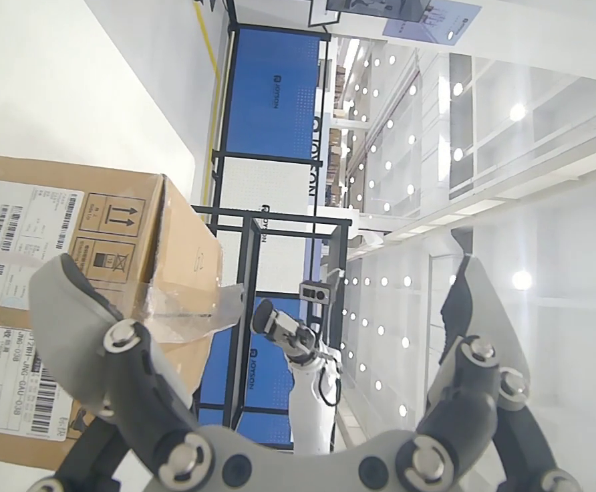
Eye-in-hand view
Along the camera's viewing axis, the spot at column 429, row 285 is 5.5 m out.
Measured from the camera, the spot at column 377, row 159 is 6.2 m away.
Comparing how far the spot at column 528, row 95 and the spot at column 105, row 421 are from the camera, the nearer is the spot at column 105, row 421.
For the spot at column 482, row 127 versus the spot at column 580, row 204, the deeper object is the spot at column 482, row 127.
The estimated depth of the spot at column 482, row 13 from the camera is 3.0 m.
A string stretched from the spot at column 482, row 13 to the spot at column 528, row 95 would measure 1.9 m.
